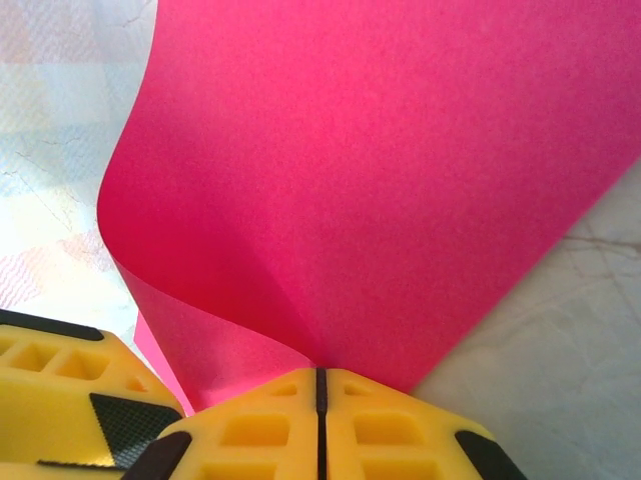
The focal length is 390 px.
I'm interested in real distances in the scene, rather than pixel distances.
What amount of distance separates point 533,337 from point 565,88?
0.036 meters

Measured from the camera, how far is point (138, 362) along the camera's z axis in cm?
10.6

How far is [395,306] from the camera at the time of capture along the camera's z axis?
0.241ft

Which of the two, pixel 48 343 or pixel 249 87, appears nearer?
pixel 249 87

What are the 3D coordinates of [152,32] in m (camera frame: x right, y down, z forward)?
(-0.039, -0.051, 0.094)

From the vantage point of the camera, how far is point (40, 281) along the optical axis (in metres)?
0.267

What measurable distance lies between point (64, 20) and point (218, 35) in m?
0.075

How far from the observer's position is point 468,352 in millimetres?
69

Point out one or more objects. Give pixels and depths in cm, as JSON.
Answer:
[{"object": "sheet", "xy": [381, 170], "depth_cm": 6.5}]

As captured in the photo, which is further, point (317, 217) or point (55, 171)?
point (55, 171)

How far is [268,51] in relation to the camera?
0.239 ft

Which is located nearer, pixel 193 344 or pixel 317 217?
pixel 317 217

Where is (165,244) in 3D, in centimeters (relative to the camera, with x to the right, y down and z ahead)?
(-4.7, 0.1, 12.2)

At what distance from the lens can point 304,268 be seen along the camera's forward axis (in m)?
0.086

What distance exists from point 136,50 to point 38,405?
0.091 m

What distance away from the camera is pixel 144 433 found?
9.6 centimetres

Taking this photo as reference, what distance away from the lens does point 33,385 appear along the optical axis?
0.090m
